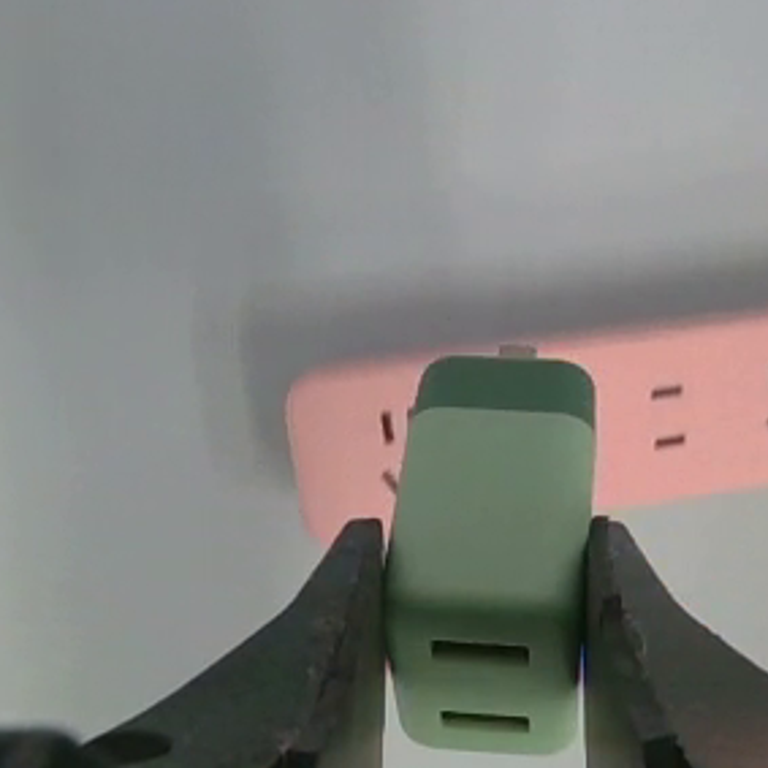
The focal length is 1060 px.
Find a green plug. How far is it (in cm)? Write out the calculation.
Pixel: (489, 527)
Edges: (474, 750), (500, 358)
Size in pixels = √((500 - 474)² + (750 - 358)²) = 393 px
Real size ≈ 5.2 cm
Distance = focal length · real size / size in pixels = 1060 · 5.2 / 393 = 14.0 cm
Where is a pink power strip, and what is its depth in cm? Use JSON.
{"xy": [750, 400], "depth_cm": 26.7}
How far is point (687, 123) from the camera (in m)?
0.276
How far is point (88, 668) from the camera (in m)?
0.282
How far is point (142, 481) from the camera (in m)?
0.273
